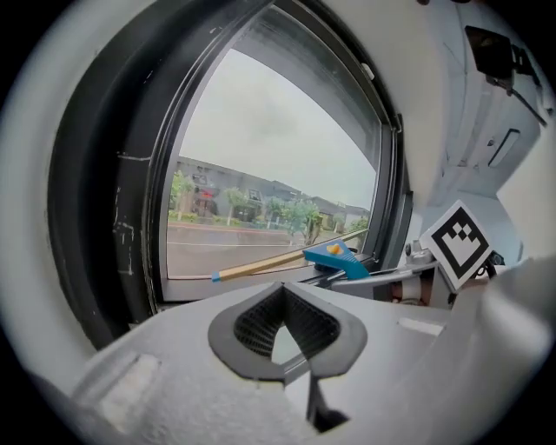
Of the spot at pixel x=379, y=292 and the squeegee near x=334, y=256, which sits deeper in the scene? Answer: the squeegee near x=334, y=256
